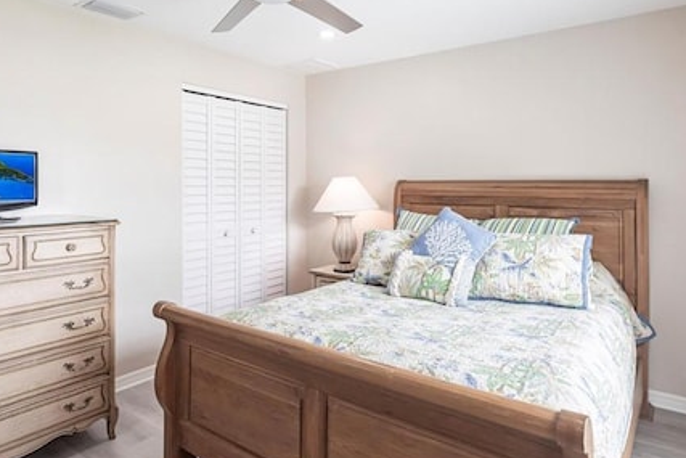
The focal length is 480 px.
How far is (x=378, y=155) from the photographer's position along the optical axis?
4.25m

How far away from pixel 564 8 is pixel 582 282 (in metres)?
1.66

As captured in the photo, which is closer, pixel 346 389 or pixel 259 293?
pixel 346 389

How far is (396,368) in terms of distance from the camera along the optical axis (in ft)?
5.22

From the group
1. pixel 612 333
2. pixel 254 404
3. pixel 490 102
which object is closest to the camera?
pixel 254 404

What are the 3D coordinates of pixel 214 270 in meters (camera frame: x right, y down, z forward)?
(-1.06, 0.34, 3.84)

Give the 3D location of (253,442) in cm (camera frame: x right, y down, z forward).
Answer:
(-38, 88, 199)

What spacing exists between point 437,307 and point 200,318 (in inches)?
47.3

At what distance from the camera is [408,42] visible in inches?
142

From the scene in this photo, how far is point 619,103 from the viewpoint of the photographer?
3.24m

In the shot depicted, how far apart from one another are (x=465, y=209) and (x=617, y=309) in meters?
1.25

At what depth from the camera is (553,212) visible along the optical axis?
134 inches

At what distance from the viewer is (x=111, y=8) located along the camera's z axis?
8.89 feet

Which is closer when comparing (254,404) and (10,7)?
(254,404)

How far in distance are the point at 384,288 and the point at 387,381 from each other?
1.43 metres

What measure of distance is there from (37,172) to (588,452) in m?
2.75

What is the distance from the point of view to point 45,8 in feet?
8.53

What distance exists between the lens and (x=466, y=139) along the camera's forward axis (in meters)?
3.81

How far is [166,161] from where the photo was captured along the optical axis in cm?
336

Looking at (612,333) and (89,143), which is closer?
(612,333)

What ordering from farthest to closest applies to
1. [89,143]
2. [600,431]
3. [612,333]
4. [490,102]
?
1. [490,102]
2. [89,143]
3. [612,333]
4. [600,431]

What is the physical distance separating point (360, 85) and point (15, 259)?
10.2ft

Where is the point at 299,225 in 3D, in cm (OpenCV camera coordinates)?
(-45, -4, 470)
